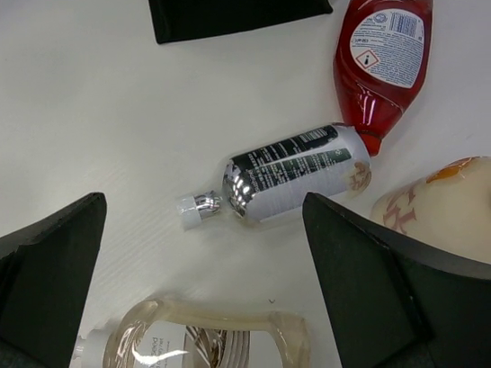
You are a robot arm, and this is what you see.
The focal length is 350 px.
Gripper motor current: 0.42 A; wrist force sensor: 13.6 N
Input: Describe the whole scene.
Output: Several items lie on a white surface, seen between two dark gripper fingers. A shiny silver bottle with a label and a clear cap lies on its side near the middle, with a red bottle above it to the right and a pale, rounded item with an orange patch at the right edge. At the bottom is a clear container with what looks like a fork and other cutlery in it, and part of a black object shows at the top.
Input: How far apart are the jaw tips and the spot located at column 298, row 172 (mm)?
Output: 163 mm
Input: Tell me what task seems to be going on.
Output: The gripper seems to be reaching to pick up an item from the table, perhaps the silver bottle.
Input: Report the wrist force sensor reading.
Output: 13.6 N
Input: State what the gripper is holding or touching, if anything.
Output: Nothing, it looks empty
